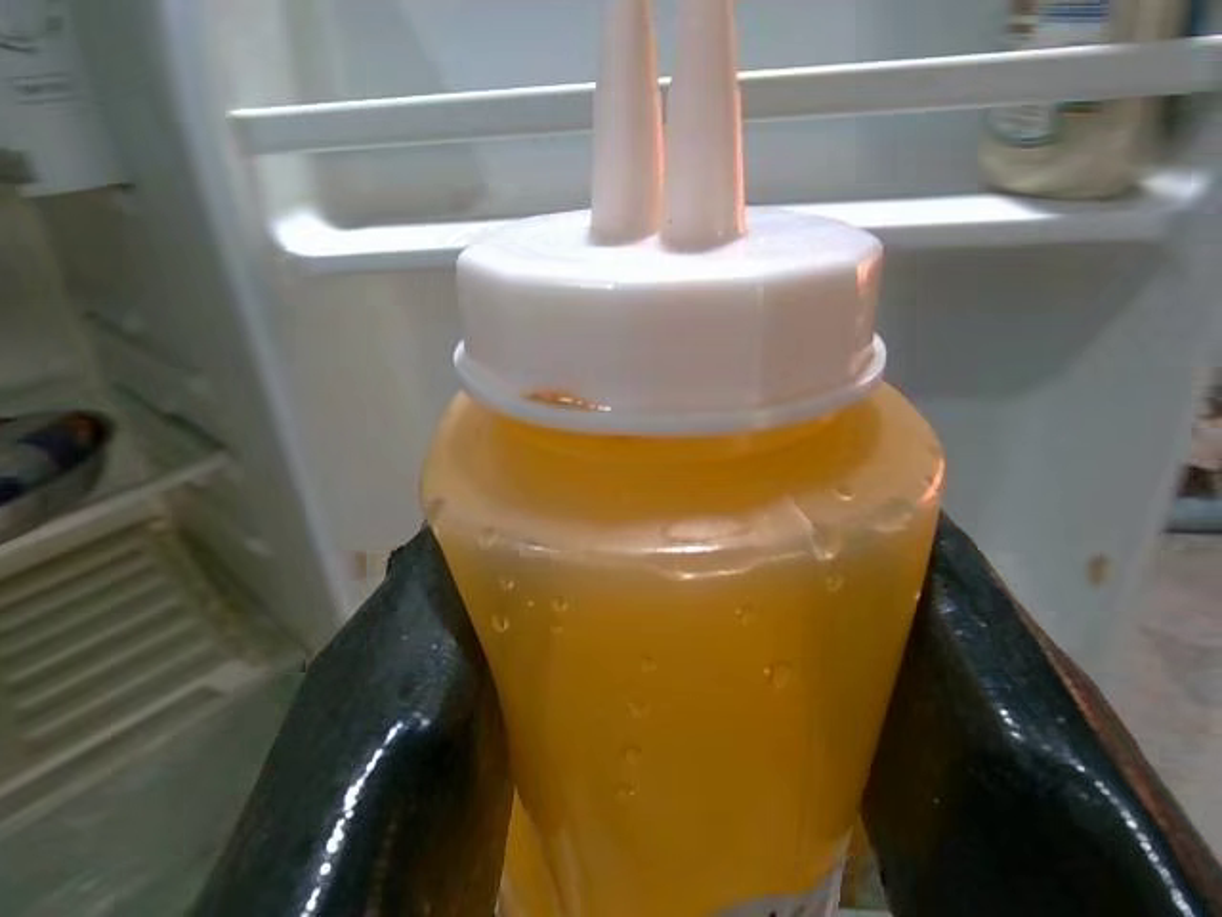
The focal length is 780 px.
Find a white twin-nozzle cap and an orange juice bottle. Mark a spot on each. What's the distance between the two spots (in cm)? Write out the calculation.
White twin-nozzle cap: pixel (669, 310), depth ≈ 5.5 cm
Orange juice bottle: pixel (680, 488), depth ≈ 5.9 cm
Offset in the image plane ≈ 1.3 cm
Depth offset = 5.9 - 5.5 = 0.4 cm
Distance = √(offset in the image plane² + depth offset²) = √(1.3² + 0.4²) = 1.4 cm
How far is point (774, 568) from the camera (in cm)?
5.6
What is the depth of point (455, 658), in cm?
6.0
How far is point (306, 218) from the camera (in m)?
0.288
